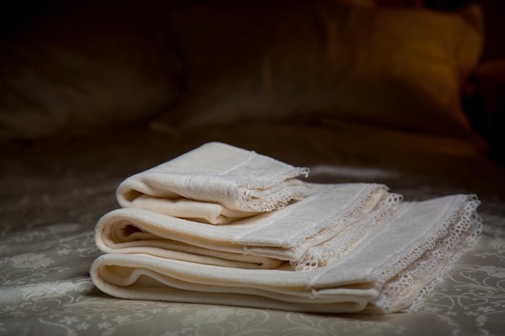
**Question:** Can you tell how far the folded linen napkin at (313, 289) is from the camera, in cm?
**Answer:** 89.2 centimeters

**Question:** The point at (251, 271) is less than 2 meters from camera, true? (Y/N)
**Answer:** Y

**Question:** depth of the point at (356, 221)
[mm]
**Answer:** 1034 millimeters

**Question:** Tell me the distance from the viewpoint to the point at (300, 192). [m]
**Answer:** 1.073 meters

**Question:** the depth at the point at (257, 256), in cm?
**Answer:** 93.4 centimeters

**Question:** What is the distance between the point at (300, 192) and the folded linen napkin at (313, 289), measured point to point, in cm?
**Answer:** 19.7 centimeters

